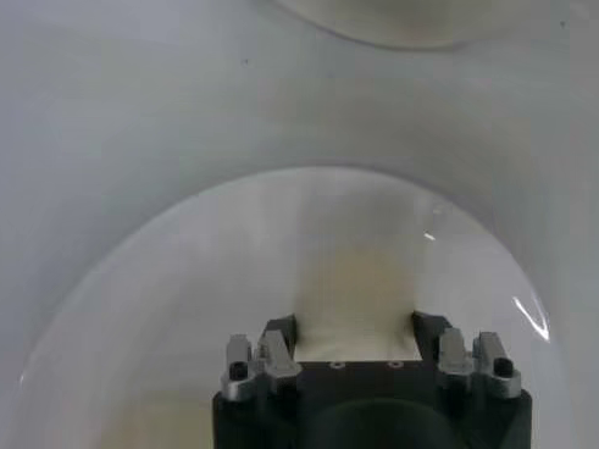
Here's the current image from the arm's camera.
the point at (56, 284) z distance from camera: 0.226 m
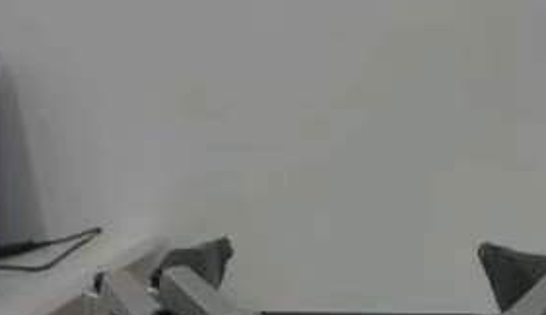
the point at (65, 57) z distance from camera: 0.835 m
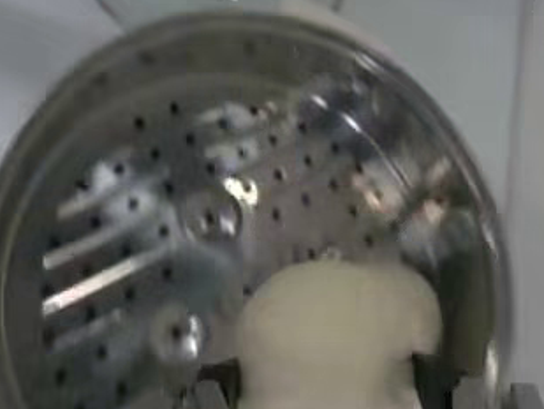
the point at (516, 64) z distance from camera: 0.679 m
